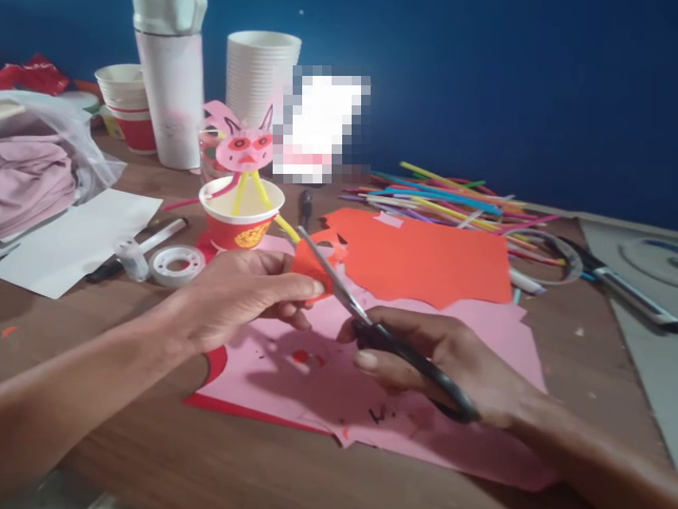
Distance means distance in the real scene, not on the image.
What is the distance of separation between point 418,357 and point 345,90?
16.02 inches

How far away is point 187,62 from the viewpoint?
11.30 inches

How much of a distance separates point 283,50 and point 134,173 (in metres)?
0.259

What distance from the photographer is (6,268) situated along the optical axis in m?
0.237

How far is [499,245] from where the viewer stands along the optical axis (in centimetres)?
41.7

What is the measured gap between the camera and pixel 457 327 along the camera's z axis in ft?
0.763

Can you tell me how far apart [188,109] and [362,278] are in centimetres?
31.3

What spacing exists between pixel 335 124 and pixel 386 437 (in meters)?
0.412

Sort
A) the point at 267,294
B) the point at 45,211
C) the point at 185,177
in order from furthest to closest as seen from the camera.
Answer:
1. the point at 185,177
2. the point at 45,211
3. the point at 267,294

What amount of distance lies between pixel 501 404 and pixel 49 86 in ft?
2.231

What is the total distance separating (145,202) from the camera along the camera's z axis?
0.332 meters

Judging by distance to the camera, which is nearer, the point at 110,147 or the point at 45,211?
the point at 45,211

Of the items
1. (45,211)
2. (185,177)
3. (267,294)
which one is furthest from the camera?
(185,177)

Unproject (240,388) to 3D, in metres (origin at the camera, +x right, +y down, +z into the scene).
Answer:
(-0.073, 0.133, 0.243)

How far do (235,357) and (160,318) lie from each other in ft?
0.368

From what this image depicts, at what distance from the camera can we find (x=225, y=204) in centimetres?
30.0

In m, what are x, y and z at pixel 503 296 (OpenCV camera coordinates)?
(0.148, 0.052, 0.380)

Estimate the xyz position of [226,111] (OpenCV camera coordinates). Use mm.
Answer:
(-67, -116, 186)

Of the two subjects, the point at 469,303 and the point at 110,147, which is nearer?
the point at 469,303

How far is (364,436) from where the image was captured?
0.821ft

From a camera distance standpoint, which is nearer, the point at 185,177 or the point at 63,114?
the point at 63,114

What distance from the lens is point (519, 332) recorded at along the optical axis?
14.09 inches

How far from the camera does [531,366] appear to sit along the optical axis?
337 mm
